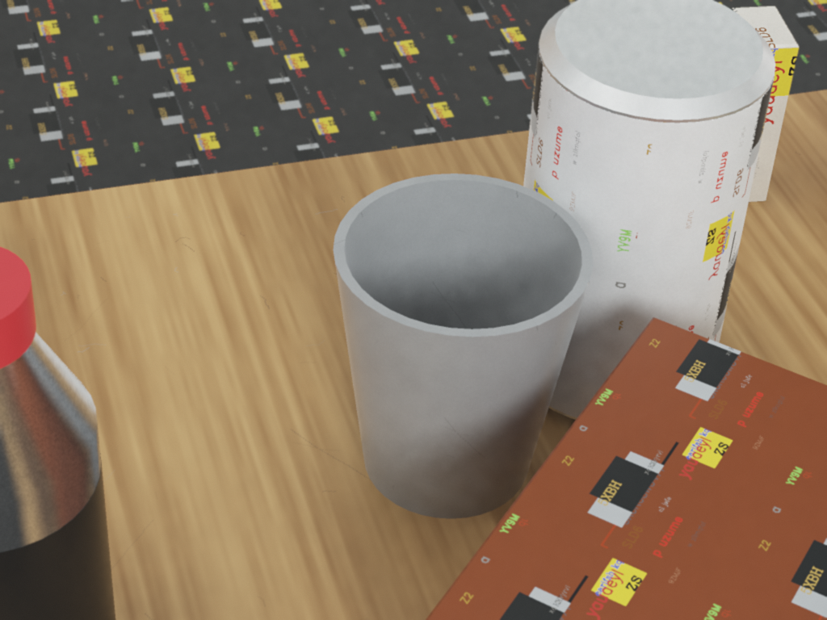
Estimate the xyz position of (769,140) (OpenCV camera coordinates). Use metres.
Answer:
(0.125, -0.060, 0.640)

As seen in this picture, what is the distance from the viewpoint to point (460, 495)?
1.722 ft

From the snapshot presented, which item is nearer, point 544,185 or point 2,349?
point 2,349

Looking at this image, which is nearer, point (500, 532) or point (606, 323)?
point (500, 532)

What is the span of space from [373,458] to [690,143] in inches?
5.10

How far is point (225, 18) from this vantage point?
2.459 metres

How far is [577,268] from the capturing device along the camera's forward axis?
505 millimetres

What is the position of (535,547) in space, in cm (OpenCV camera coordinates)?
(2.9, 5.7, 43.5)

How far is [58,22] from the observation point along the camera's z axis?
7.983ft

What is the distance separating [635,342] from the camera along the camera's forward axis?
0.493 meters

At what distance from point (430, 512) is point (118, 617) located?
95mm

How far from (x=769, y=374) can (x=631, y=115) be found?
0.078 metres

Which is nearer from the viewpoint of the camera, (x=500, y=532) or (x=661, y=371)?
(x=500, y=532)

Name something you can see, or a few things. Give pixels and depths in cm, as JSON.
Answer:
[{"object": "cup", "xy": [452, 383], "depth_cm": 48.7}]

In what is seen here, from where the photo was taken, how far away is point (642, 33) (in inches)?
20.11

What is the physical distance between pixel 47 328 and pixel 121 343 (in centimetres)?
2.5

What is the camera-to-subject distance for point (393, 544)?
52.5 centimetres

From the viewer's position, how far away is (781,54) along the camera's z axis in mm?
616
